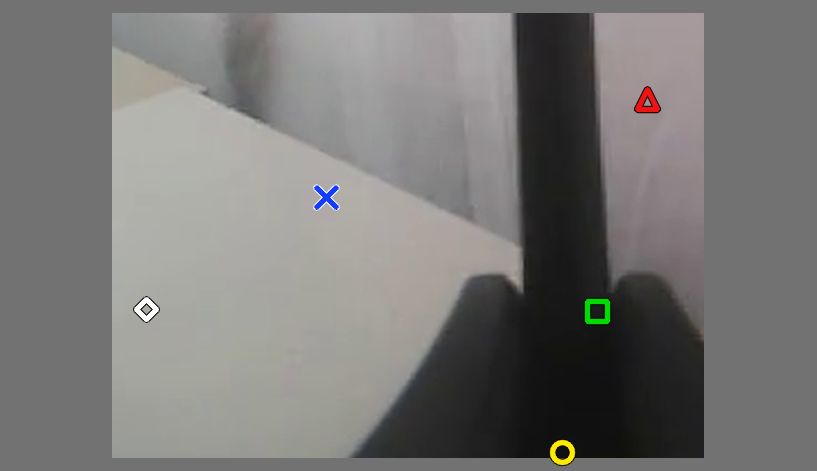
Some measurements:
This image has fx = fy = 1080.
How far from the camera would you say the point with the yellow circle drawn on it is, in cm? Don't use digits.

Eleven centimetres

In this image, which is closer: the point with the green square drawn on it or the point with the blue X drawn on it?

The point with the green square drawn on it

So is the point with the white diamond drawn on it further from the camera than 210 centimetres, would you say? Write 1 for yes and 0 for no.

0

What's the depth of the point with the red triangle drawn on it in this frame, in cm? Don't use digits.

Eighty-six centimetres

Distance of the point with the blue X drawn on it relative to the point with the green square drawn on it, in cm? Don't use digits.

Ninety-three centimetres

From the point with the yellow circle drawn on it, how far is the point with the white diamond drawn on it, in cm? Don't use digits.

Eighty-three centimetres

